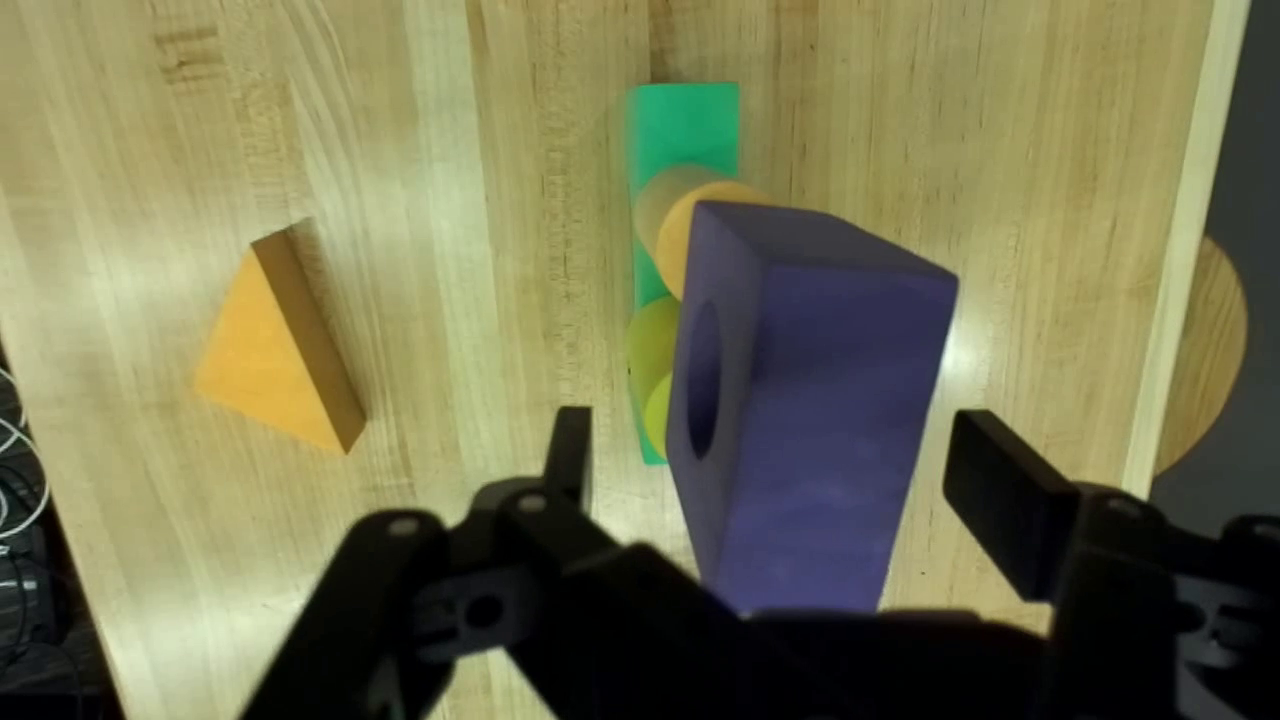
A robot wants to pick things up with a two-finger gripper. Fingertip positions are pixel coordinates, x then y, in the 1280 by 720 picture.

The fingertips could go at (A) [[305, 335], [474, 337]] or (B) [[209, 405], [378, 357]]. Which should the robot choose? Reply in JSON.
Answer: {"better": "B", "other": "finger_hits_object"}

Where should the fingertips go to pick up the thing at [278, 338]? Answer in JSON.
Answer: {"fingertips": [[193, 333], [367, 344]]}

